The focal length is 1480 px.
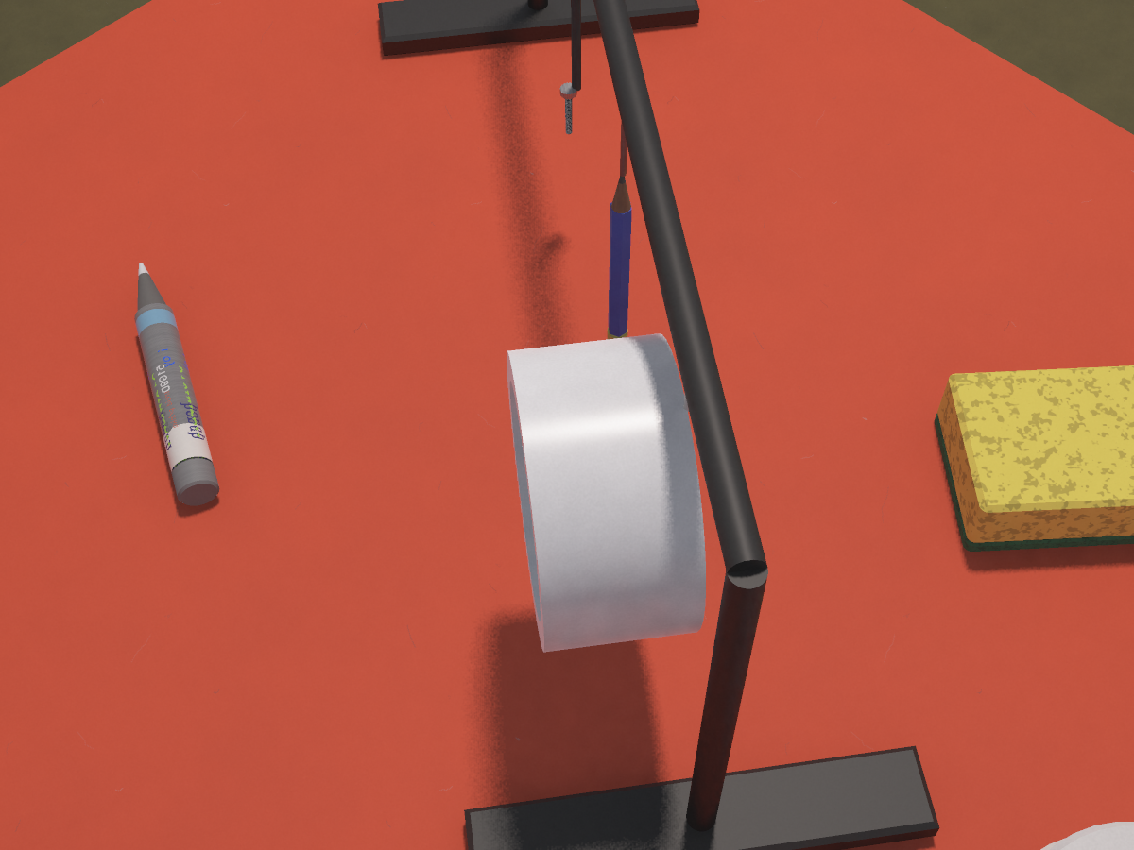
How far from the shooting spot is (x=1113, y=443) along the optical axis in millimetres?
565

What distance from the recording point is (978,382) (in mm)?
582

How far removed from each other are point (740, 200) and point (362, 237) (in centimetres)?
17.4

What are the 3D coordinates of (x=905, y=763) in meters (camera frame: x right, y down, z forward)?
(0.118, 0.118, 0.515)

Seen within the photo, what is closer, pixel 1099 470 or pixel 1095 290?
pixel 1099 470

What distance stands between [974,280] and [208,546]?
34.8cm

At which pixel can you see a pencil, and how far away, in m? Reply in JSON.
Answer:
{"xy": [619, 262], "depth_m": 0.532}

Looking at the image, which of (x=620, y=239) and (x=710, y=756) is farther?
(x=620, y=239)

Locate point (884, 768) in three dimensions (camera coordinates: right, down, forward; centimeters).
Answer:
(11.0, 12.0, 51.4)

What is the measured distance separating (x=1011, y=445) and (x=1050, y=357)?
8.2cm

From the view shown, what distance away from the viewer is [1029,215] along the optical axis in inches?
26.57

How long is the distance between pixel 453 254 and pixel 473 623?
0.609 ft

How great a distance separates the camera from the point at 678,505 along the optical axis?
0.418 m

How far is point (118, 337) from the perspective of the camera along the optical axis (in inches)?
25.20

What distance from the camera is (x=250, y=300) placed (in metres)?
0.651

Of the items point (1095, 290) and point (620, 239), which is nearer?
point (620, 239)

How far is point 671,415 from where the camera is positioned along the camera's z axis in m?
0.423

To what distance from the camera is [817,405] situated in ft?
2.021
